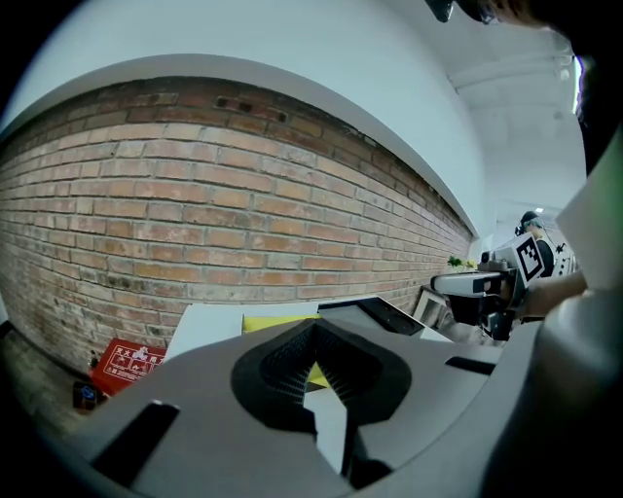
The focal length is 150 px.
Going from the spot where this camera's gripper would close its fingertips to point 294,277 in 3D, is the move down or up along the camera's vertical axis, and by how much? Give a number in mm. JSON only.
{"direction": "down", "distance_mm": 47}

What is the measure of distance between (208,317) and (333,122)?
0.753m

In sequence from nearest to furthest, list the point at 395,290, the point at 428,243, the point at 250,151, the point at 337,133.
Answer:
the point at 250,151 < the point at 337,133 < the point at 395,290 < the point at 428,243

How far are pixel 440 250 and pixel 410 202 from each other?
711 mm

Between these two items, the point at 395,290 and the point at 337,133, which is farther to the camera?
the point at 395,290

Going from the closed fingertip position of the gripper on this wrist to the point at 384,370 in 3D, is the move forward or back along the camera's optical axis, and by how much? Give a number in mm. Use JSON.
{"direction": "back", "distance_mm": 68}

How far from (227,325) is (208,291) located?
12.8 cm

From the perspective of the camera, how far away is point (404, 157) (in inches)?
20.43

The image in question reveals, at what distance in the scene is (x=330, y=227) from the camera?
0.521 m

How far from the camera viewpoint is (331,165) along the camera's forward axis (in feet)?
1.544

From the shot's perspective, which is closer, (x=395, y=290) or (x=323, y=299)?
(x=323, y=299)

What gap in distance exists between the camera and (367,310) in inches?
16.20

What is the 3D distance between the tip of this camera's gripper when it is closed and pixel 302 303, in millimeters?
443

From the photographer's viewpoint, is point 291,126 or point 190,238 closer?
point 190,238

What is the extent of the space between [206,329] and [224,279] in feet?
0.500

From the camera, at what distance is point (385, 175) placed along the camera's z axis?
586mm

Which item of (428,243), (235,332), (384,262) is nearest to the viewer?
(235,332)

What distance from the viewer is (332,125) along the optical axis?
435mm

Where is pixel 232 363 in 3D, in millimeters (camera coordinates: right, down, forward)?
(-32, 46, 46)

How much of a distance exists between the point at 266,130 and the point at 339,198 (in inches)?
12.94

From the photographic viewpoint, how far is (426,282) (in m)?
1.021

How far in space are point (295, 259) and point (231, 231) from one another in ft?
0.718

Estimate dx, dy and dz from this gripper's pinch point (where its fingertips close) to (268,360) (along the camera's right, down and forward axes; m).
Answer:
(-0.027, -0.005, -0.056)

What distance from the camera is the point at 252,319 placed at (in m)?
0.335

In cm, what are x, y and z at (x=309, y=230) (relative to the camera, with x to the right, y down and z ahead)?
(-0.8, -6.4, 48.9)

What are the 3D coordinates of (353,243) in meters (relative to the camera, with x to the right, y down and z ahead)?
(0.172, -0.022, 0.584)

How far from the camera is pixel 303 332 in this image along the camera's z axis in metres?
0.082
